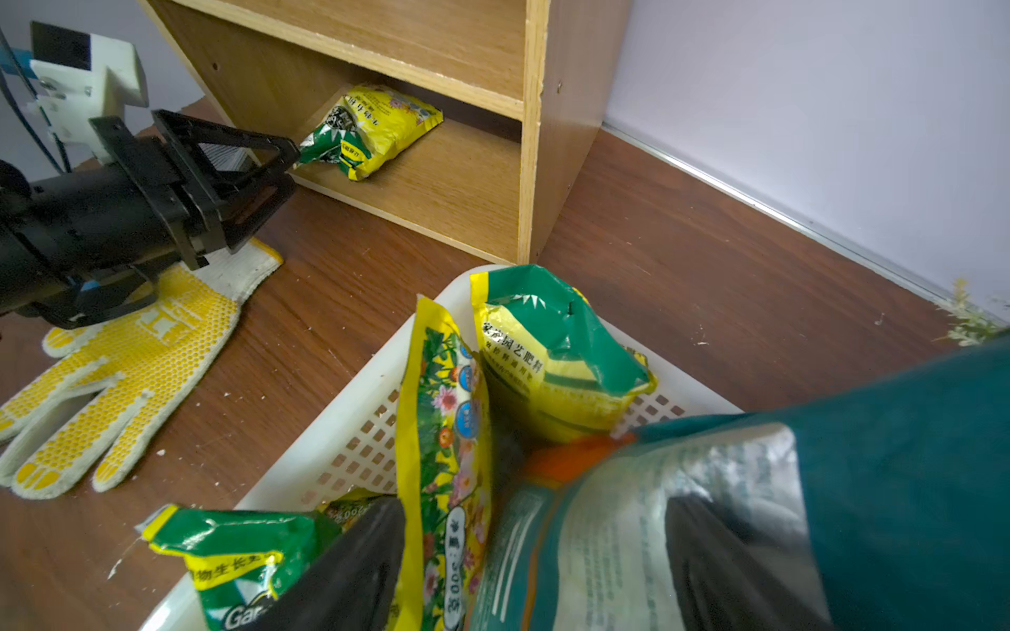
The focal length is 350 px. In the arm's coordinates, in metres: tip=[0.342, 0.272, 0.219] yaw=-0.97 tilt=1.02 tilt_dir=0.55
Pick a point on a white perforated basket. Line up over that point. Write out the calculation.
White perforated basket: pixel (342, 454)
Going straight down, the gripper lands at: (501, 532)
Offset right in the picture ≈ -0.091 m
Offset up in the picture ≈ 0.036 m
Picture right, in the arm's axes = (cos(yaw), sin(yaw)) = (cos(-0.97), sin(-0.97)) = (0.565, -0.825)
Picture up, in the arm's axes = (-sin(yaw), cos(yaw)) = (0.825, 0.565)
Move = offset right × picture right + offset up × picture up = -0.091 × (0.565, -0.825) + 0.036 × (0.825, 0.565) = (-0.022, 0.095) m
New position = tip + move = (0.342, 0.272) + (-0.022, 0.095) = (0.320, 0.367) m
Distance to move = √((-0.022)² + 0.095²) = 0.098 m
Lined up to begin with (within 0.02 m)? 0.098 ≥ 0.02, so no
